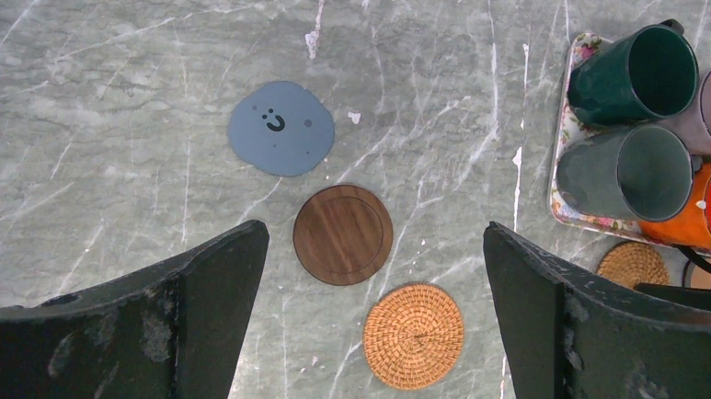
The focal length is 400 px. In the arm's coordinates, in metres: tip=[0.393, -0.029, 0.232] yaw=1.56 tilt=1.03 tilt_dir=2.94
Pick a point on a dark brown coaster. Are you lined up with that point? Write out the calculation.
Dark brown coaster: at (342, 234)
Where the gripper would land if lowered straight down: (311, 225)
Gap right in the image ≈ 0.028 m
Gap up in the image ≈ -0.008 m
Image right, in the arm's axes = (cos(yaw), sin(yaw)) = (cos(1.56), sin(1.56)) = (0.011, 1.000)
Image up, in the arm's axes = (-sin(yaw), cos(yaw)) = (-1.000, 0.011)
Move = gap right × image right + gap up × image up = 0.028 × (0.011, 1.000) + (-0.008) × (-1.000, 0.011) = (0.008, 0.028) m
Goal = tip + move = (0.393, -0.029) + (0.008, 0.028) = (0.401, -0.001) m
Length of the move = √(0.008² + 0.028²) = 0.029 m
Lined up (within 0.02 m)? 0.029 ≥ 0.02, so no
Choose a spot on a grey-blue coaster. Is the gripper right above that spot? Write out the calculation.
Grey-blue coaster: at (280, 130)
Where the gripper would land if lowered straight down: (311, 225)
Gap right in the image ≈ -0.029 m
Gap up in the image ≈ 0.085 m
Image right, in the arm's axes = (cos(yaw), sin(yaw)) = (cos(1.56), sin(1.56)) = (0.011, 1.000)
Image up, in the arm's axes = (-sin(yaw), cos(yaw)) = (-1.000, 0.011)
Move = gap right × image right + gap up × image up = -0.029 × (0.011, 1.000) + 0.085 × (-1.000, 0.011) = (-0.085, -0.028) m
Goal = tip + move = (0.393, -0.029) + (-0.085, -0.028) = (0.308, -0.057) m
Length of the move = √((-0.085)² + (-0.028)²) = 0.089 m
Lined up (within 0.02 m)? 0.089 ≥ 0.02, so no
